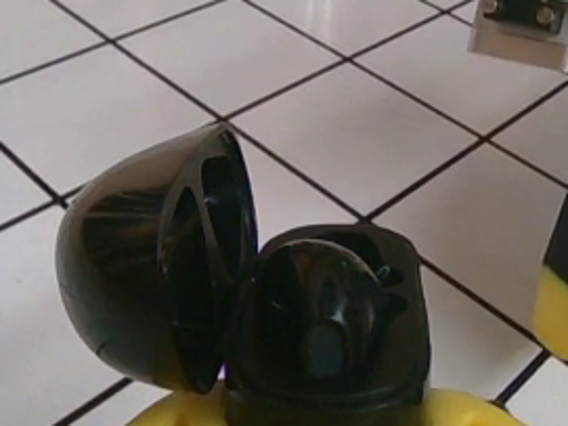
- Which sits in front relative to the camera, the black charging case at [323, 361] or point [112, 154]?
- the black charging case at [323, 361]
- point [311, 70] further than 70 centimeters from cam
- no
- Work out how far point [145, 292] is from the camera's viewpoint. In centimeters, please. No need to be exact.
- about 8 centimeters
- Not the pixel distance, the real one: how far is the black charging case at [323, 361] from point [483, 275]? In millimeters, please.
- about 302 millimeters
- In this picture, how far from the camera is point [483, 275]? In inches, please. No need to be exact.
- about 15 inches
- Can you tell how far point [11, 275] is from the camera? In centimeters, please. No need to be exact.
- about 35 centimeters
